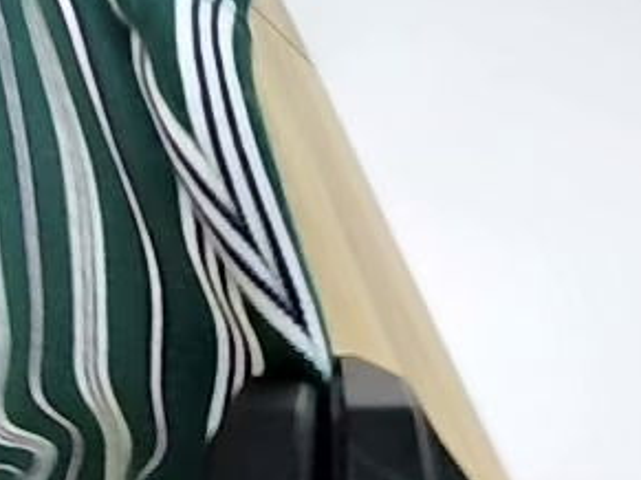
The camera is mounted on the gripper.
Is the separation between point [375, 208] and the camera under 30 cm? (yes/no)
no

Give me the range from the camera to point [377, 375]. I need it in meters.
It's roughly 0.082 m from the lens.

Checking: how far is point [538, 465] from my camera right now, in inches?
Approximately 23.3 in.

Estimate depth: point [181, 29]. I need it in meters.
Its depth is about 0.097 m.

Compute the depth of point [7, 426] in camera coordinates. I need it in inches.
Maybe 7.3 in.

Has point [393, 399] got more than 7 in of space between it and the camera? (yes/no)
no

